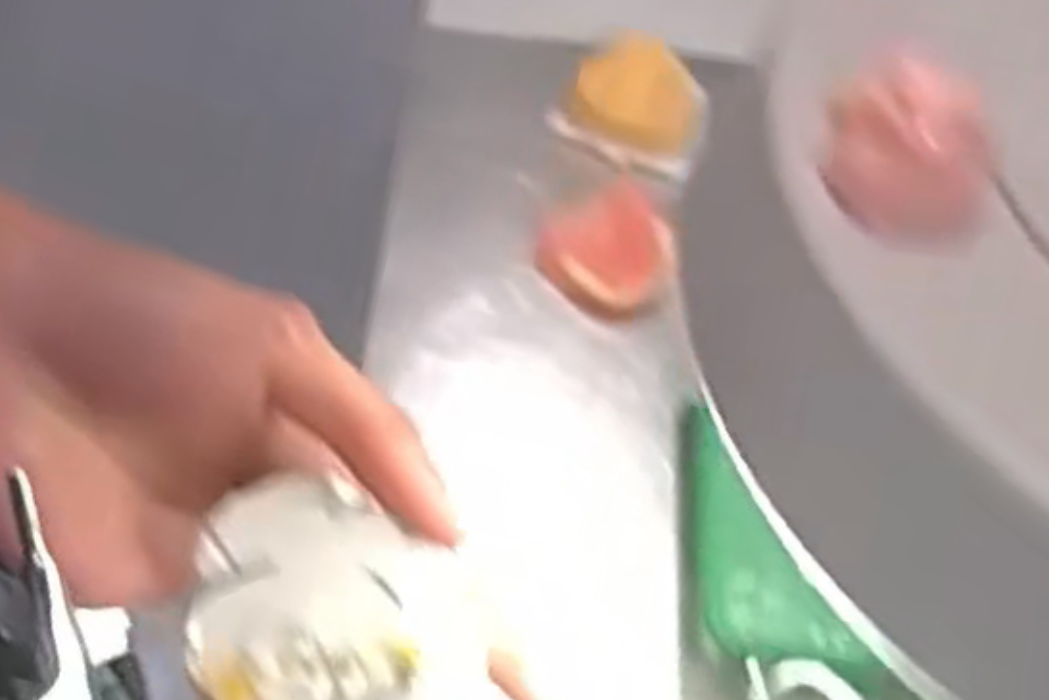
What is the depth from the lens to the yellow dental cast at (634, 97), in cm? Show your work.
Edges: (576, 70), (702, 120)
Real span across the line of sight: about 6.6 cm
Apparent span = sqrt((702 - 576)^2 + (120 - 70)^2) = 136 px
Focal length: about 1380 px
Distance from the camera = focal length * real span / apparent span = 1380 * 6.6 / 136 = 67.0 cm
